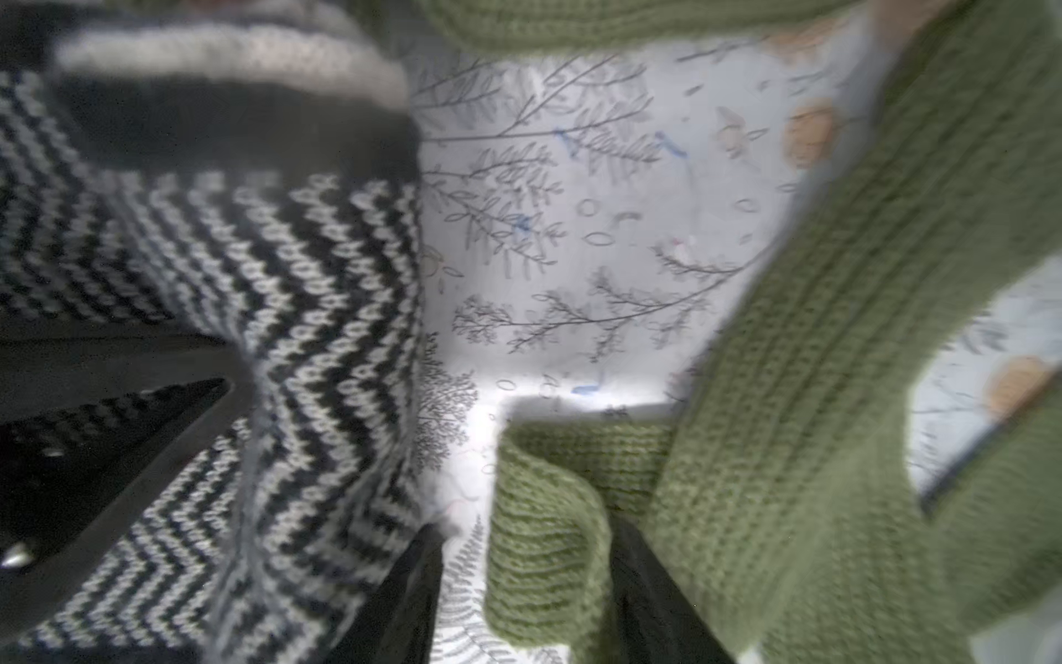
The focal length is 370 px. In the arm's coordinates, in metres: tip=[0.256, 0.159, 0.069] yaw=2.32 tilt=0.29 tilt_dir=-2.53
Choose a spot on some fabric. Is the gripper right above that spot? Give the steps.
Fabric: at (208, 150)
Going straight down, the gripper lands at: (523, 467)
Error right in the image ≈ -0.060 m
Error up in the image ≈ 0.085 m
Image right, in the arm's axes = (cos(yaw), sin(yaw)) = (cos(2.32), sin(2.32)) = (-0.681, 0.732)
Image up, in the arm's axes = (-sin(yaw), cos(yaw)) = (-0.732, -0.681)
Move = error right × image right + error up × image up = -0.060 × (-0.681, 0.732) + 0.085 × (-0.732, -0.681) = (-0.021, -0.102) m
Target = tip + move = (0.256, 0.159) + (-0.021, -0.102) = (0.235, 0.057) m
Length of the move = √((-0.021)² + (-0.102)²) = 0.104 m
Lined up (within 0.02 m)? 0.104 ≥ 0.02, so no
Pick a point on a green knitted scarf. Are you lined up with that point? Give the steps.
Green knitted scarf: at (769, 499)
Going straight down, the gripper lands at: (523, 467)
Error right in the image ≈ 0.088 m
Error up in the image ≈ -0.011 m
Image right, in the arm's axes = (cos(yaw), sin(yaw)) = (cos(2.32), sin(2.32)) = (-0.681, 0.732)
Image up, in the arm's axes = (-sin(yaw), cos(yaw)) = (-0.732, -0.681)
Move = error right × image right + error up × image up = 0.088 × (-0.681, 0.732) + (-0.011) × (-0.732, -0.681) = (-0.052, 0.072) m
Target = tip + move = (0.256, 0.159) + (-0.052, 0.072) = (0.204, 0.231) m
Length of the move = √((-0.052)² + 0.072²) = 0.089 m
Lined up (within 0.02 m)? 0.089 ≥ 0.02, so no
